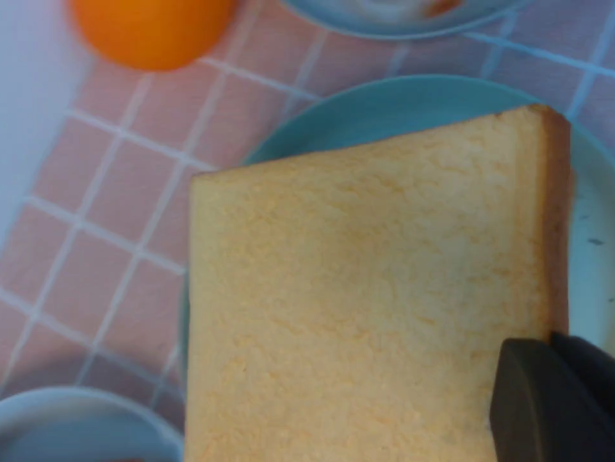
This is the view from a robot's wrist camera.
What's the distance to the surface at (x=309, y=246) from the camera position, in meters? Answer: 0.137 m
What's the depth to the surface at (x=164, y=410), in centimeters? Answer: 28.1 cm
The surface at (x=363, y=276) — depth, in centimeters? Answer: 13.0 cm
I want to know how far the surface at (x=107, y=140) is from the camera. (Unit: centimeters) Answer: 33.8 cm
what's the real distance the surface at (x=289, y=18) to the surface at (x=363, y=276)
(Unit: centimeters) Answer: 23.4 cm
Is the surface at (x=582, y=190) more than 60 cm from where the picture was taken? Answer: nope
